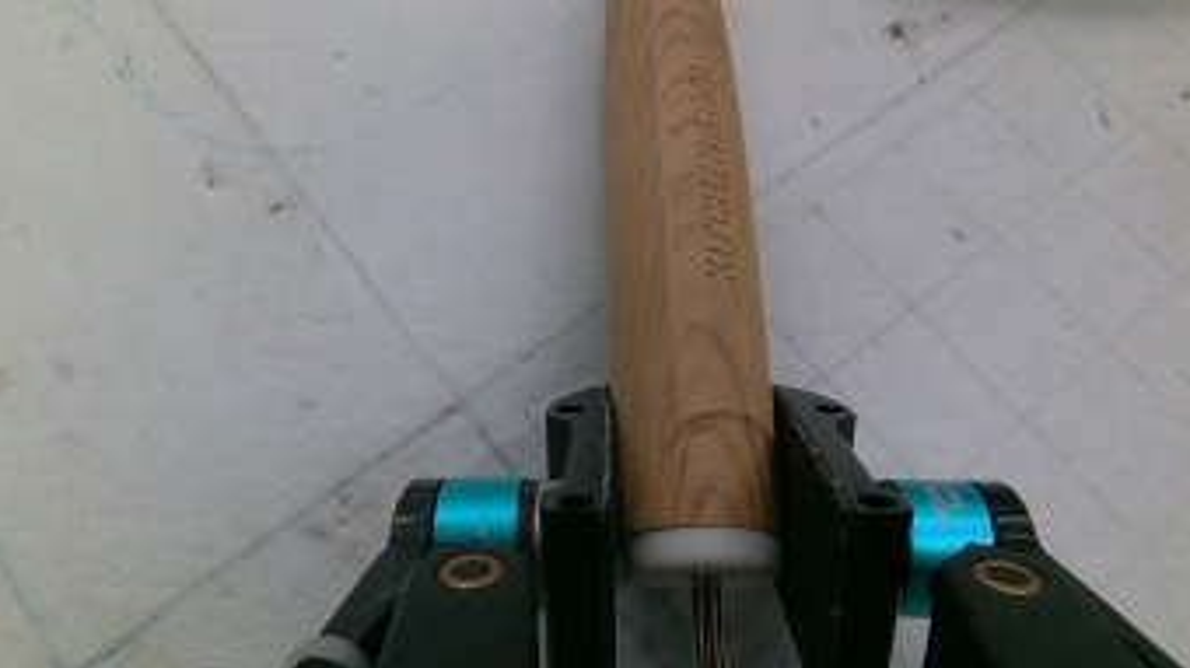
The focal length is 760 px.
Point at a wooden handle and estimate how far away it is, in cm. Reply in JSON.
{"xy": [694, 396], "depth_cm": 8.7}
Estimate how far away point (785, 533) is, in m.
0.09
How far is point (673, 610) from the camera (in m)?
0.09
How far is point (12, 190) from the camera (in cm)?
12.7
